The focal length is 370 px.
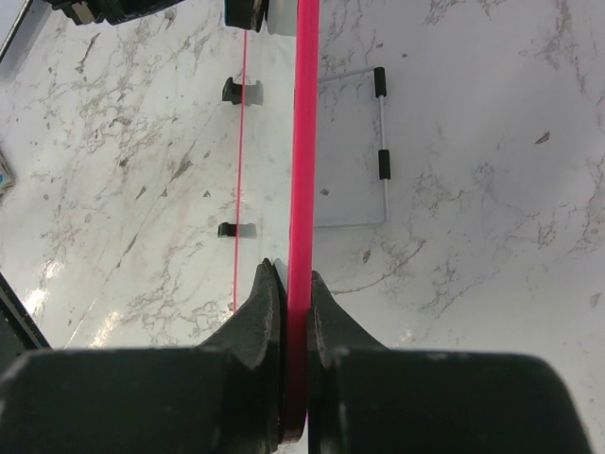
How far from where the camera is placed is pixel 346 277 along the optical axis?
34.7 centimetres

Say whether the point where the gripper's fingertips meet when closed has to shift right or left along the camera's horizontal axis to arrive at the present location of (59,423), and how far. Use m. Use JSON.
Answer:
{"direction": "left", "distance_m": 0.018}

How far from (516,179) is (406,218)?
93 millimetres

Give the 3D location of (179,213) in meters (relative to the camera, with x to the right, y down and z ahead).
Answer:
(-0.141, -0.017, 0.427)

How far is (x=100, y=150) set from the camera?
0.484 meters

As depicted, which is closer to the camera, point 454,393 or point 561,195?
point 454,393

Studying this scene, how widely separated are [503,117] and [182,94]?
1.134 ft

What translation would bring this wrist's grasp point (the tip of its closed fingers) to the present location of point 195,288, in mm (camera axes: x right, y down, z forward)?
(-115, 46, 260)

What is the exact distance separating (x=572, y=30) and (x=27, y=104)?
2.240 feet

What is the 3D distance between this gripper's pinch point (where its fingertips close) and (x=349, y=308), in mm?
207

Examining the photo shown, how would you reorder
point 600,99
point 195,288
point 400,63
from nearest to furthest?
point 600,99 → point 400,63 → point 195,288

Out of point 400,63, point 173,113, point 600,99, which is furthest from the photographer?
point 173,113

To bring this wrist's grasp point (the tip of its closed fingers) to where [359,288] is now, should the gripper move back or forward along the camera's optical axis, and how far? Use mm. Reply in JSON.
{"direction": "forward", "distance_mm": 193}

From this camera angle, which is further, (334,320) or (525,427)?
(334,320)

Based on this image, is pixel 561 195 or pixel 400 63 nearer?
pixel 561 195

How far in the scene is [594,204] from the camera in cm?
28.0

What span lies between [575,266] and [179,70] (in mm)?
453

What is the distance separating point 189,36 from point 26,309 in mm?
433

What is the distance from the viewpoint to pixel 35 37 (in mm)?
558

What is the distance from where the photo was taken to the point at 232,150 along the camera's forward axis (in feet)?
1.335

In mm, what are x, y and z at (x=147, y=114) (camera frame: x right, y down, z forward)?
(-191, -141, 458)

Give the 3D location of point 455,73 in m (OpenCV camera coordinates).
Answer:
(0.138, -0.138, 0.327)

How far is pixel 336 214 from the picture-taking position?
1.170ft

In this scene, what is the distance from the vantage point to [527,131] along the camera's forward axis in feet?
0.989

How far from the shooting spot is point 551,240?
288 mm

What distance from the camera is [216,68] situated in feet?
1.395

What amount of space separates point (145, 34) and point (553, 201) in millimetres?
498
